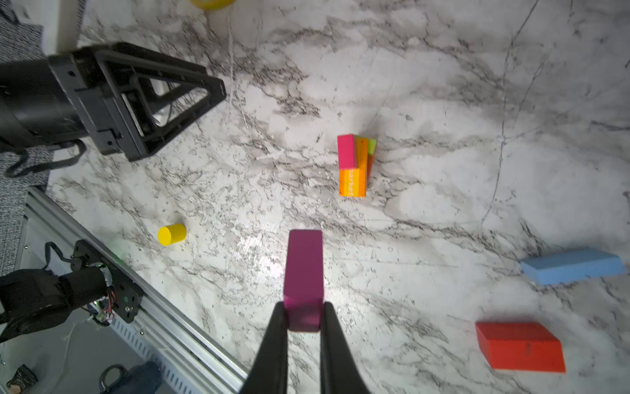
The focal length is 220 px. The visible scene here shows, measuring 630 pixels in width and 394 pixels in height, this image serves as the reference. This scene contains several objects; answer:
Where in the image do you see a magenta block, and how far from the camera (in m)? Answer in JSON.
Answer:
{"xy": [304, 269], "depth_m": 0.086}

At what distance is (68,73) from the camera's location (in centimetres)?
14.0

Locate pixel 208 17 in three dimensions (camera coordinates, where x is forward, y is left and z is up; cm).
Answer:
(35.3, 15.6, 25.8)

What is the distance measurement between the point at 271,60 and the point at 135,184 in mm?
334

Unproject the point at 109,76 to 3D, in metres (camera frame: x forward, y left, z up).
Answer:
(0.137, 0.123, 0.066)

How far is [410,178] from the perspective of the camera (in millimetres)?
270

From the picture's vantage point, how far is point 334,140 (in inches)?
11.70

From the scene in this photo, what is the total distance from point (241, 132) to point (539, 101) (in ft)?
1.188

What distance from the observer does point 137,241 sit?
42.2cm

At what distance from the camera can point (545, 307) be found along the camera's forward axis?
0.769 ft

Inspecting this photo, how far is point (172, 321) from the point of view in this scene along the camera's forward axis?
15.87 inches

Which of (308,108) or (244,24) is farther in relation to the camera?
(244,24)

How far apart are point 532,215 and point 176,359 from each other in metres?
0.569

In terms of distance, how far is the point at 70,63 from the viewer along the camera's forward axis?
0.455 feet

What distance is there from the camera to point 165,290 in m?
0.404

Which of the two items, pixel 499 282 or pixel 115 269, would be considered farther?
pixel 115 269

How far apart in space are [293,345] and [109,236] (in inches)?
16.46

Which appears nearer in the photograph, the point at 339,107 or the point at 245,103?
the point at 339,107
